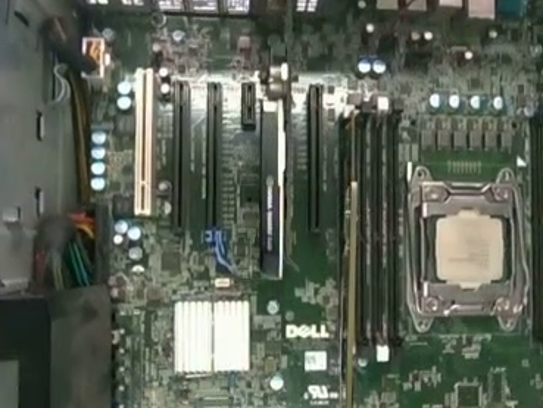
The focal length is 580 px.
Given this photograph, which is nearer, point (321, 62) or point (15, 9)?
point (15, 9)

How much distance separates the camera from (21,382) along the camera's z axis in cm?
22.5

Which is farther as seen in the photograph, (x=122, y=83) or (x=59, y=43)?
(x=122, y=83)

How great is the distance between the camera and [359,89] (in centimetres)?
36.8

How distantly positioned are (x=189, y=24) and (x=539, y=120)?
0.754ft

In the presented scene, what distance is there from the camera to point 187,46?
0.367 meters

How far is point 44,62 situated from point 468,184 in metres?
0.253

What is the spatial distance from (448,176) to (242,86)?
5.56 inches

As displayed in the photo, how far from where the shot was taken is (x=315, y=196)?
35.6 centimetres

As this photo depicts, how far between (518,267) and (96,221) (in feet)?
0.847

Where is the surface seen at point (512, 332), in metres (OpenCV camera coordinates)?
(0.154, 0.082, 0.359)

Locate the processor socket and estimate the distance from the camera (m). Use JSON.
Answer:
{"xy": [471, 243], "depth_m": 0.355}

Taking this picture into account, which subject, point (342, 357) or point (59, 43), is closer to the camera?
point (59, 43)

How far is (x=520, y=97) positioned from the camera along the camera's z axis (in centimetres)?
37.0

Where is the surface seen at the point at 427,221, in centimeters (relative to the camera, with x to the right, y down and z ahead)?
(9.8, 1.1, 35.9)

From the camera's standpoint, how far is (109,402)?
324mm

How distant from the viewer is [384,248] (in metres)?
0.358

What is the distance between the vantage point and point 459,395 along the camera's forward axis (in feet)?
1.164

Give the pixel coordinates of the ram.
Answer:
(350,311)
